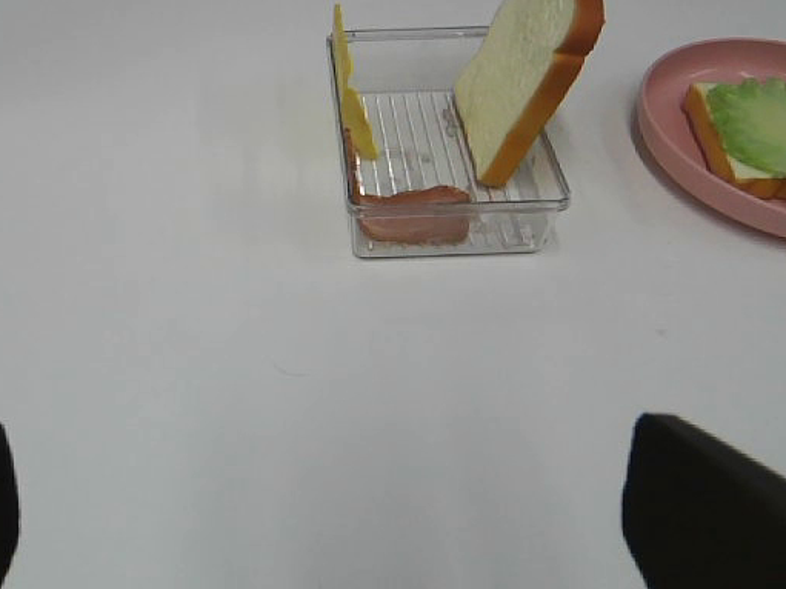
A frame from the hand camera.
What depth would a depth sensor at the camera report for the yellow cheese slice at 351,106? [inches] Return JSON. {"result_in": 21}
how much further does the gripper need to advance to be level with the bread slice at 546,25
[inches] Return JSON. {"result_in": 15}
The bread slice at 546,25, left or right of the fingertips, and how much? [inches] Return JSON. Use signs: + is left. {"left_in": -6}
Should you shift left or right to be lined up with the yellow cheese slice at 351,106? Return JSON. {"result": "right"}
